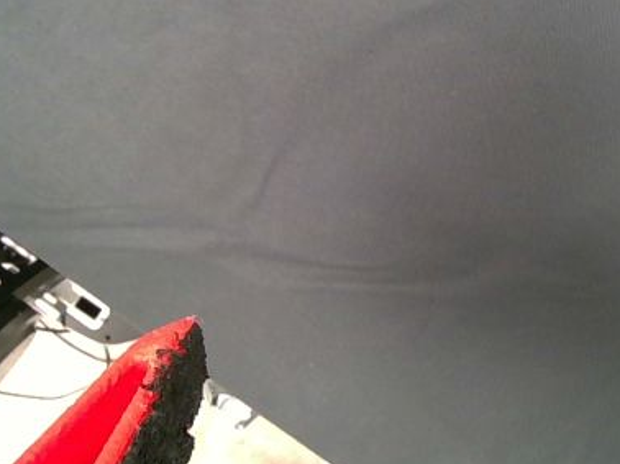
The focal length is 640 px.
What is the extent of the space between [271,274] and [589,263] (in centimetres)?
11.4

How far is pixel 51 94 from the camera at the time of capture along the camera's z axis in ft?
0.737

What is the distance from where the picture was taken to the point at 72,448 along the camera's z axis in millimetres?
74

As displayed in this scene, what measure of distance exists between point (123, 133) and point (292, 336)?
97 mm

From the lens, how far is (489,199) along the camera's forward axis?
207 mm

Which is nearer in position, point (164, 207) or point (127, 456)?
point (127, 456)

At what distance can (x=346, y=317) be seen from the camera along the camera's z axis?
240 mm

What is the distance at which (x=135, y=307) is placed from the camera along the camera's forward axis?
259 millimetres

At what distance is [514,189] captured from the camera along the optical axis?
0.668ft

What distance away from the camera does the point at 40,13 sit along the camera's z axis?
0.695ft

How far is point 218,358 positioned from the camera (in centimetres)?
26.2

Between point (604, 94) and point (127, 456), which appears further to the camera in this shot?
point (604, 94)

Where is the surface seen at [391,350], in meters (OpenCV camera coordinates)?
(0.031, 0.045, 0.242)

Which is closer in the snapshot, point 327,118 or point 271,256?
point 327,118

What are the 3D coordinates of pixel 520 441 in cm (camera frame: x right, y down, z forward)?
(8.4, 8.3, 24.8)

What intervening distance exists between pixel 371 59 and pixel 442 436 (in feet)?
0.501

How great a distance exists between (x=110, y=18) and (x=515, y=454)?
0.722 feet

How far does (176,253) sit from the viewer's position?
244 millimetres

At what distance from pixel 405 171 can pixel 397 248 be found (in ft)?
0.096

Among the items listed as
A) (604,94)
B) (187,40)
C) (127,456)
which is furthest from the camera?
(187,40)

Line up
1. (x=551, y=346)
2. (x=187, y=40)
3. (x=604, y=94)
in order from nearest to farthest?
(x=604, y=94), (x=187, y=40), (x=551, y=346)

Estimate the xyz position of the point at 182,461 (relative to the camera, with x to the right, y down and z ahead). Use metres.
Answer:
(-0.017, 0.032, 0.092)

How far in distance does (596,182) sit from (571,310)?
0.049 meters
